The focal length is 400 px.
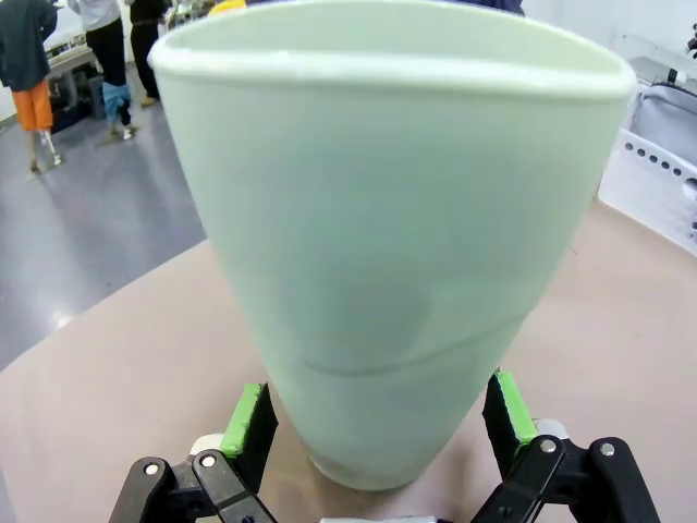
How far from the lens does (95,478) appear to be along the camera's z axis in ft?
0.468

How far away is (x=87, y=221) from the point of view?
1.725m

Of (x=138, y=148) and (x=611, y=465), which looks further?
(x=138, y=148)

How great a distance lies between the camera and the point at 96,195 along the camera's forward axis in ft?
6.235

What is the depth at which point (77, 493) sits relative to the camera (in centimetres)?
13.5

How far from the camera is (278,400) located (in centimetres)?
18.1

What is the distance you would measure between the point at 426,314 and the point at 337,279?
0.052 ft

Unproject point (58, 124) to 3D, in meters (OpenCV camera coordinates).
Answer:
(-2.564, -1.260, 2.650)

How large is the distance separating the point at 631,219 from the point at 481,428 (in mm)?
252

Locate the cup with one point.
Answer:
(381, 218)

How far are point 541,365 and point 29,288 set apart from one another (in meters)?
1.931

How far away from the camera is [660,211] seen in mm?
261

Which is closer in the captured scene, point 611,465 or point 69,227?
point 611,465

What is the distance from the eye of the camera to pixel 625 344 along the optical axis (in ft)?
0.642

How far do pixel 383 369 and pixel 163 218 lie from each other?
1897 mm

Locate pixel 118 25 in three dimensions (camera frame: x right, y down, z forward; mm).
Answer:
(-1625, -1706, 2067)

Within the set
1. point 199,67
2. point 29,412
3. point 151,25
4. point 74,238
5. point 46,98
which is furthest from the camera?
point 151,25

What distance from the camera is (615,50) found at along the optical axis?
2204 millimetres
